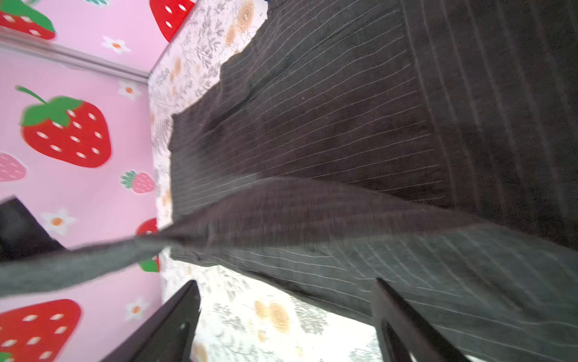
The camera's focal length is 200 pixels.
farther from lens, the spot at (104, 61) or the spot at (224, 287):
spot at (104, 61)
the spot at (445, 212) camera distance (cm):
13.7
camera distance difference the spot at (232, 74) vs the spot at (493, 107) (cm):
18.8
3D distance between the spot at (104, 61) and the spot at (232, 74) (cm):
55.4
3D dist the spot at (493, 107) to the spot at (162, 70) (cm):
67.5
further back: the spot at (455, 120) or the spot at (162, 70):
spot at (162, 70)
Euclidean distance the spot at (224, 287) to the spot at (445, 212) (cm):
36.3
